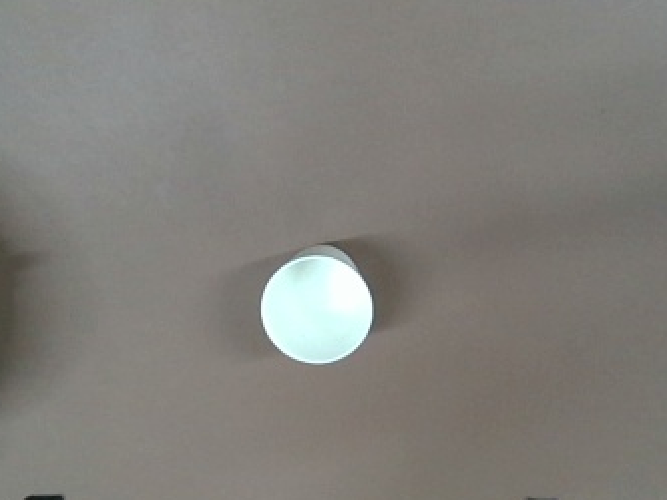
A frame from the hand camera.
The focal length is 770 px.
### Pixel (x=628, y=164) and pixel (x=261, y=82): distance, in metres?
It's about 0.286 metres.

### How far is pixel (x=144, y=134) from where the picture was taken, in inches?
Around 23.3 inches.

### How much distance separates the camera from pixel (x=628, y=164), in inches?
Somewhere near 23.1 inches.

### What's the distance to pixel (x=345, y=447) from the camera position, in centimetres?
64.3 centimetres.

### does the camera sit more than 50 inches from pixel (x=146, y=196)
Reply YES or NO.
NO.

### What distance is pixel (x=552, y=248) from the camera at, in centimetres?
I'd estimate 60.2 centimetres.

